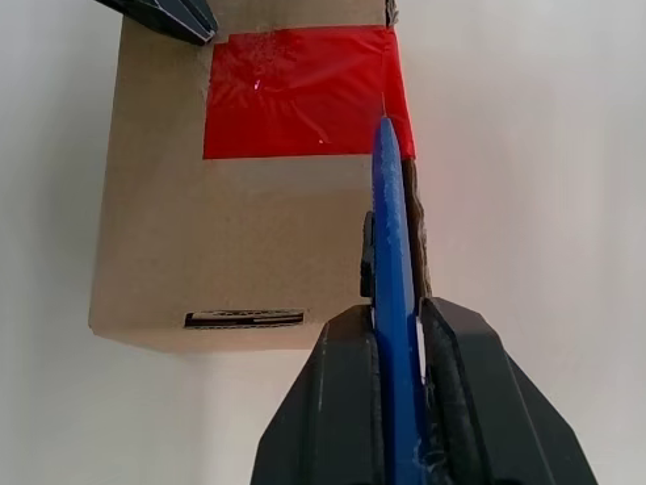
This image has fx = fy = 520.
Vertical direction in the photo, the red tape to the blue cutter: down.
the depth move for the red tape to reach the blue cutter, relative to the camera, is closer
